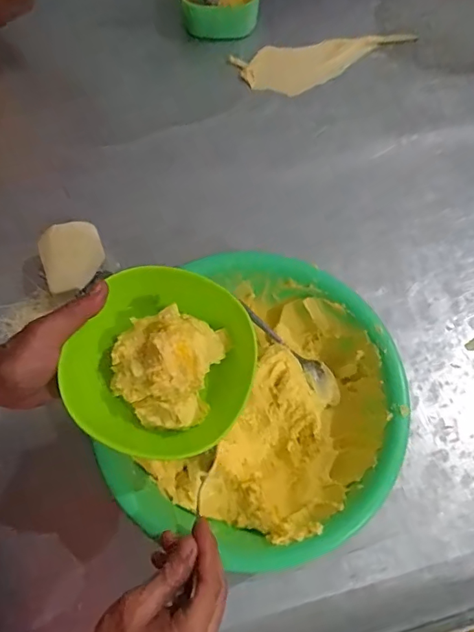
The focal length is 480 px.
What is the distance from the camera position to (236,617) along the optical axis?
515 millimetres

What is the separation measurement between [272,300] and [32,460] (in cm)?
35.1

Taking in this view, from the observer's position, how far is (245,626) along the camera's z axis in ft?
1.681

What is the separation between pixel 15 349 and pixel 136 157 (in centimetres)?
44.5

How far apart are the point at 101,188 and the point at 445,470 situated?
59.8cm

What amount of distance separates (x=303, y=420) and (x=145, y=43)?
747 millimetres

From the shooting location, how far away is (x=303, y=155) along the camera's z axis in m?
0.732

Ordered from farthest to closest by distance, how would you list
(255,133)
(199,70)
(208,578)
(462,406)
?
(199,70), (255,133), (462,406), (208,578)

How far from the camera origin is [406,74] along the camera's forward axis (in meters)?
0.791

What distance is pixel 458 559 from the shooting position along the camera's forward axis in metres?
0.531

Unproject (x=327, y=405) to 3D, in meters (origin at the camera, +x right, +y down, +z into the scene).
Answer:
(0.102, 0.100, 0.539)

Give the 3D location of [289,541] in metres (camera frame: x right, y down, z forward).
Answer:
(0.049, 0.207, 0.440)

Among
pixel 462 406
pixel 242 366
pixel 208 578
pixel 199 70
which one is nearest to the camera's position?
pixel 208 578

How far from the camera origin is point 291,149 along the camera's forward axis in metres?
0.733

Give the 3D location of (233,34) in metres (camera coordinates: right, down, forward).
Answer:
(-0.006, -0.492, 0.838)

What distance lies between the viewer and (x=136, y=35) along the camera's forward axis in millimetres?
887

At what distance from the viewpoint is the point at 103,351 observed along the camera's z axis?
0.450m

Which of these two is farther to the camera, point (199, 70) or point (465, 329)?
point (199, 70)

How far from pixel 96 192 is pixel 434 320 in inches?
20.13

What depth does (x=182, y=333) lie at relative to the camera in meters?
0.420

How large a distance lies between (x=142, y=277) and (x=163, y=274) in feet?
0.062

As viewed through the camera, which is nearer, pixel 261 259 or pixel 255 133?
pixel 261 259
